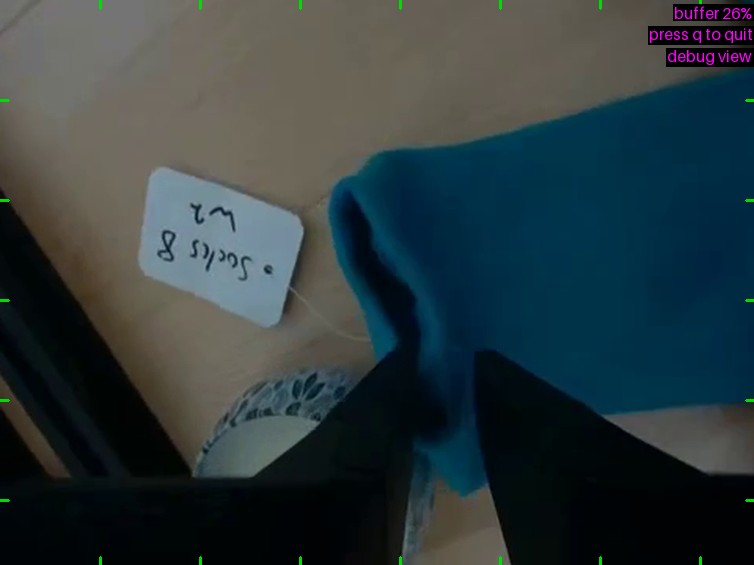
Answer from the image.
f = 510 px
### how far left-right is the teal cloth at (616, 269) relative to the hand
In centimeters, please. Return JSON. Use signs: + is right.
{"right_cm": 3.9}

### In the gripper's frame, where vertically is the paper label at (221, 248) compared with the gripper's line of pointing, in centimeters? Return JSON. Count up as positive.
{"up_cm": 1.8}

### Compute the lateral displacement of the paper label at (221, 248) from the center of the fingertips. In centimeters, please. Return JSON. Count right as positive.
{"right_cm": -5.9}

